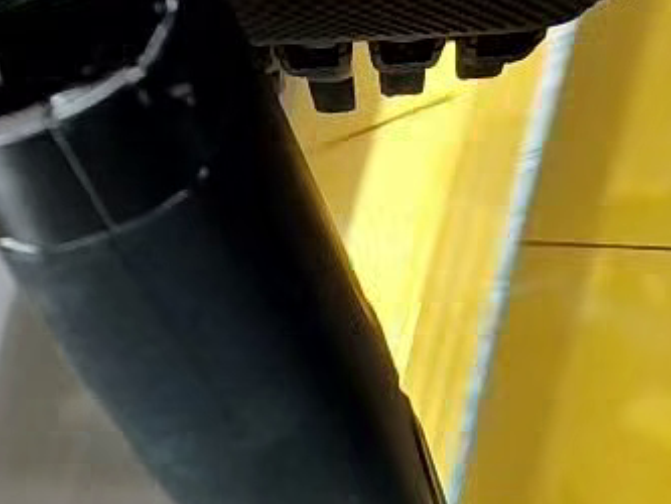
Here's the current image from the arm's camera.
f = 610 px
Question: Give the depth of pixel (162, 386) relative to the camera.
(A) 0.039 m
(B) 0.066 m
Answer: B

Question: Could you check if pixel (208, 488) is closer to the camera than 0.03 m?
(A) No
(B) Yes
Answer: A

Question: Say the depth of pixel (468, 15).
(A) 0.082 m
(B) 0.226 m
(C) 0.136 m
Answer: A

Question: What is the distance between the camera and pixel (283, 394)?
(A) 0.046 m
(B) 0.069 m
Answer: B

Question: Pixel (250, 51) is how far from pixel (162, 386)?
(A) 0.037 m
(B) 0.074 m
Answer: A

